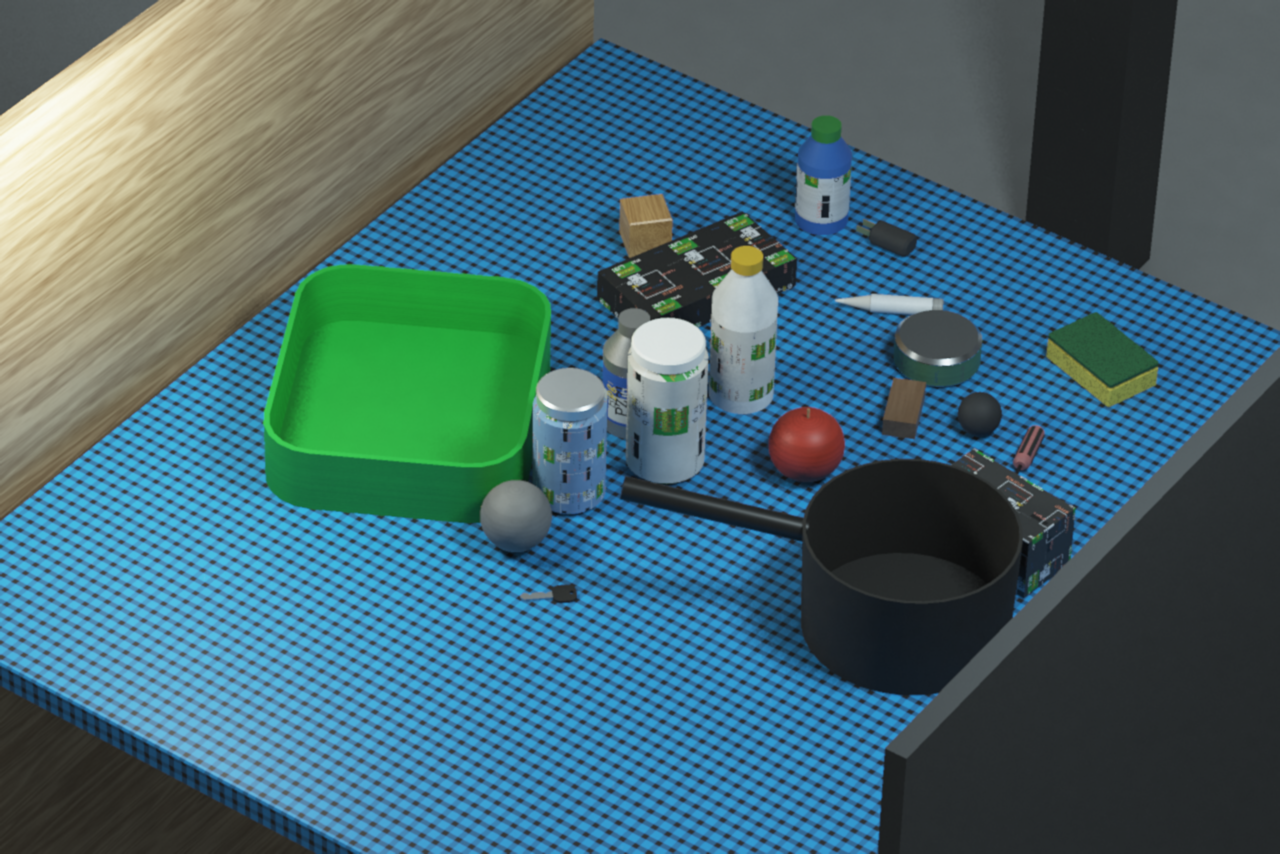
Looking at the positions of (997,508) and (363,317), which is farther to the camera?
(363,317)

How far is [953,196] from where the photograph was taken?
17.184 ft

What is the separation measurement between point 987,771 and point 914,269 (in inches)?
43.36

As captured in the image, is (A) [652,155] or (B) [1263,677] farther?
(A) [652,155]

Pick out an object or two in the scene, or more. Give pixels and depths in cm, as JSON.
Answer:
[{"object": "box", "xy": [691, 271], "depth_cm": 507.5}, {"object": "ball", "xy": [979, 414], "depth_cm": 491.9}]

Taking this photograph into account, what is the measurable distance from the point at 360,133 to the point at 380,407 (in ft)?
1.072

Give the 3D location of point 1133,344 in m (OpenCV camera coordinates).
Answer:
(0.480, -0.080, 5.012)

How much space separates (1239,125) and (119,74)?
2.537 meters

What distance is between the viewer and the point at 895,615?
460.2cm

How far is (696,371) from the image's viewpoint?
4.805 m

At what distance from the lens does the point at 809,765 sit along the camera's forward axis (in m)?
4.593

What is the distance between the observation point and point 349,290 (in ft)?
16.512

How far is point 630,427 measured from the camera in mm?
4859

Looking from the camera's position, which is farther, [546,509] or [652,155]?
[652,155]

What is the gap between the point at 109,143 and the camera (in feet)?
15.610

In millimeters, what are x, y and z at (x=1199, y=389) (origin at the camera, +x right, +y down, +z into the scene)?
(544, -36, 5009)

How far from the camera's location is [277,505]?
15.906 feet

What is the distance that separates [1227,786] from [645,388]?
2.154 feet
